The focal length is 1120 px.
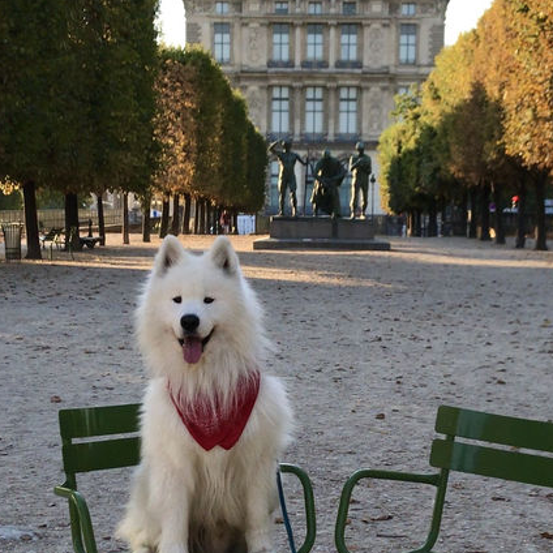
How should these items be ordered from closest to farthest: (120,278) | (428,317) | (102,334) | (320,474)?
(320,474) < (102,334) < (428,317) < (120,278)

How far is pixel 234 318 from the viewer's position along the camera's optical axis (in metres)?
3.63

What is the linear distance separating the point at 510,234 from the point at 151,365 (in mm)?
66045

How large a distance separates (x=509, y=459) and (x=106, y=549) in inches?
103

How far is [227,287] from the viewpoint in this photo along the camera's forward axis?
3.61 m

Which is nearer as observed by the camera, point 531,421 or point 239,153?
point 531,421

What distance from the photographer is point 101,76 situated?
3246 centimetres

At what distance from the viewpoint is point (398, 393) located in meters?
10.7

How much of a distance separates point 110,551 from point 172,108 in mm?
47135

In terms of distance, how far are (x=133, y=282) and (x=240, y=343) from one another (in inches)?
852

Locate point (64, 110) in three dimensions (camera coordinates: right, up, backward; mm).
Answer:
(-5452, 4280, -29023)

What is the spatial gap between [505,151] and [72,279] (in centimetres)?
1995

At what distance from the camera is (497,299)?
2142cm

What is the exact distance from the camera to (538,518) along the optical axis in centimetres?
649

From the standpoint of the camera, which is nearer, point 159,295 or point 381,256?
point 159,295

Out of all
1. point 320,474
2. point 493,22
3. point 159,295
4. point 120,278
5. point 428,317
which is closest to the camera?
point 159,295

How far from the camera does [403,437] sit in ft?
28.3

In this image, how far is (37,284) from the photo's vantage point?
2366 cm

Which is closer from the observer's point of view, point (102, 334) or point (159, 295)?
point (159, 295)

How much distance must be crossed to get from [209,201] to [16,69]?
40901 mm

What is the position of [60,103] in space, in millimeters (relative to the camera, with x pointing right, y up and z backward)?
(-5418, 4339, -28319)

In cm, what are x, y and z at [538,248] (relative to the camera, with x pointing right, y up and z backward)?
(1022, 110, -4373)

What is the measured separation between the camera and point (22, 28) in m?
24.4
